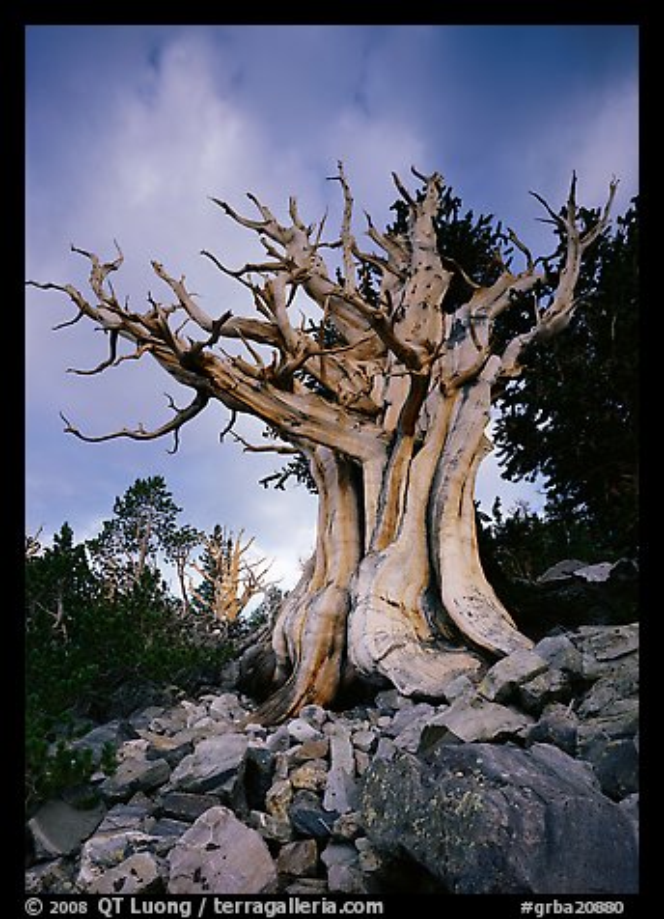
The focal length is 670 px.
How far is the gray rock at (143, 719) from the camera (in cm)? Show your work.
Edges: (158, 706), (135, 737)
Actual span ≈ 31.0 cm
Span in the image = √((158 - 135)² + (737 - 706)²) = 39 px
Distance from the camera = focal length · actual span / span in the image = 670 · 31.0 / 39 = 532.6 cm
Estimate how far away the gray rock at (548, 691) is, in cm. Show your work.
Edges: (520, 705), (569, 678)
Actual span ≈ 28.0 cm
Span in the image = √((569 - 520)² + (705 - 678)²) = 56 px
Distance from the camera = focal length · actual span / span in the image = 670 · 28.0 / 56 = 335.0 cm
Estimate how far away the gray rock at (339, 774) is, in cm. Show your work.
Edges: (345, 726), (337, 813)
Actual span ≈ 38.0 cm
Span in the image = √((345 - 337)² + (813 - 726)²) = 87 px
Distance from the camera = focal length · actual span / span in the image = 670 · 38.0 / 87 = 292.6 cm
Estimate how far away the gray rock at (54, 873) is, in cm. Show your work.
Edges: (25, 875), (74, 875)
Actual span ≈ 20.2 cm
Span in the image = 74 - 25 = 49 px
Distance from the camera = focal length · actual span / span in the image = 670 · 20.2 / 49 = 276.2 cm
